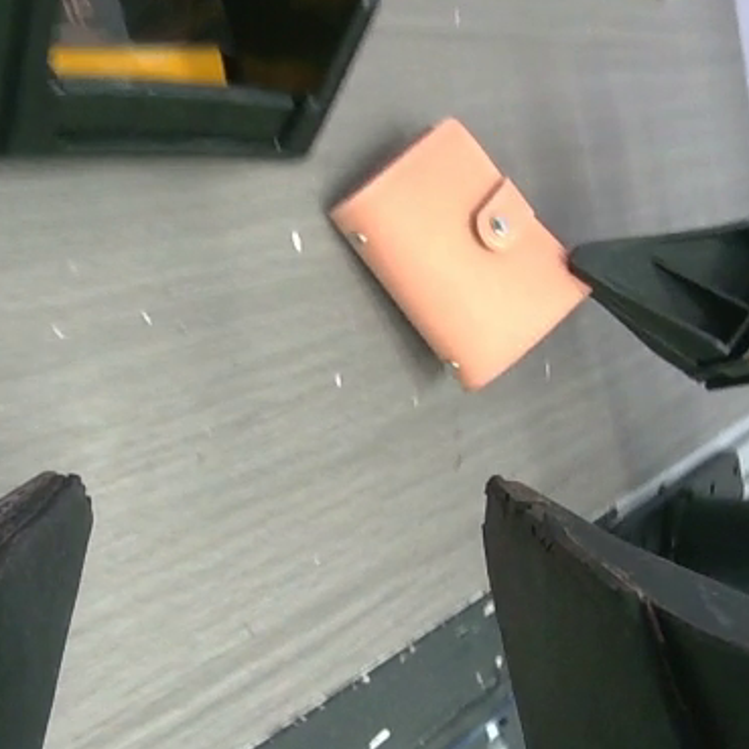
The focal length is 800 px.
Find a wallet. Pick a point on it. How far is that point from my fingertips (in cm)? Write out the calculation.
Where the fingertips would meet: pixel (282, 498), depth ≈ 14.9 cm
Wallet: pixel (461, 250), depth ≈ 35.4 cm
Forward = object depth - fingertip depth = 35.4 - 14.9 = 20.5 cm
Right of the fingertips ≈ 7.5 cm
Down from the fingertips ≈ -8.5 cm
Distance = sqrt(forward^2 + right^2 + down^2) = sqrt(20.5^2 + 7.5^2 + (-8.5)^2) = 23.4 cm
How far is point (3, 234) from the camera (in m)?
0.261
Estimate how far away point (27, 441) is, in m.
0.263
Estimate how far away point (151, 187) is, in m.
0.296
